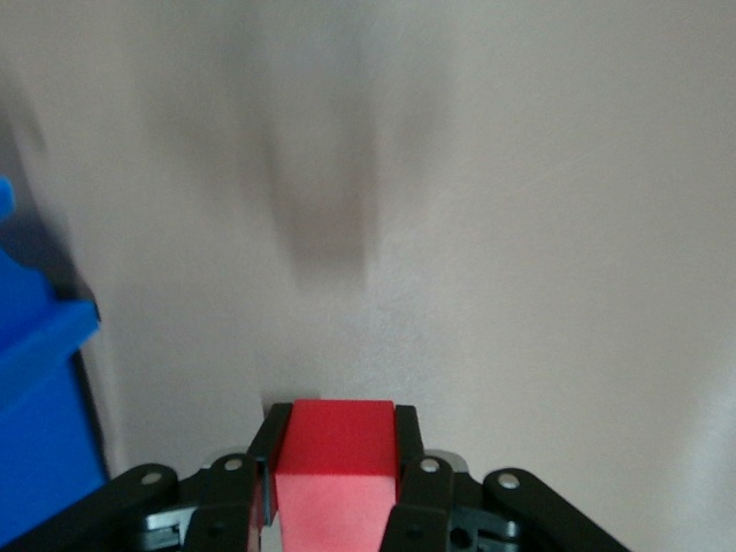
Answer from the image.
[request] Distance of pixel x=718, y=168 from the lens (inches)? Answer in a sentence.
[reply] Pixel x=718, y=168 is at a depth of 8.8 inches.
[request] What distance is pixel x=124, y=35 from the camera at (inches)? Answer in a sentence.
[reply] Measured from the camera, pixel x=124, y=35 is 7.9 inches away.
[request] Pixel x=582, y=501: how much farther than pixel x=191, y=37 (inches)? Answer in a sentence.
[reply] Taking pixel x=191, y=37 as the reference, pixel x=582, y=501 is farther away by 4.3 inches.
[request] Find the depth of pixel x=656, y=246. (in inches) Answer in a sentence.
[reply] In camera coordinates, pixel x=656, y=246 has a depth of 9.4 inches.
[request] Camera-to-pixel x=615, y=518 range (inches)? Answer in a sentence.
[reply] The depth of pixel x=615, y=518 is 12.4 inches.
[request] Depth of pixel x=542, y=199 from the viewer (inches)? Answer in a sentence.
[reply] The distance between the lens and pixel x=542, y=199 is 9.1 inches.
